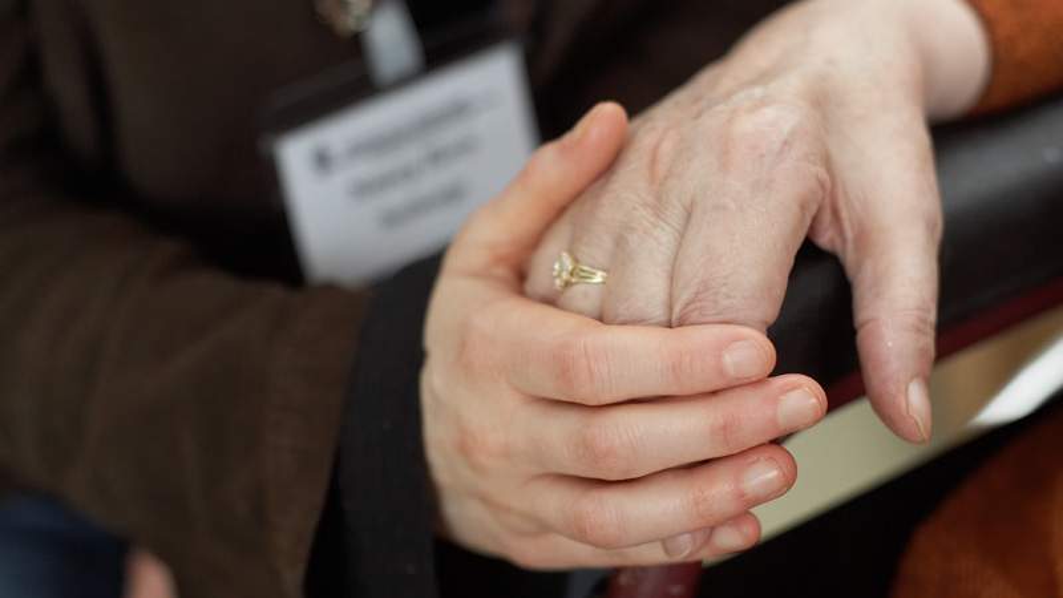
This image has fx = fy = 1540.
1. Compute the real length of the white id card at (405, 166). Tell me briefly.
The span of the white id card at (405, 166) along its longest direction is 9.0 centimeters.
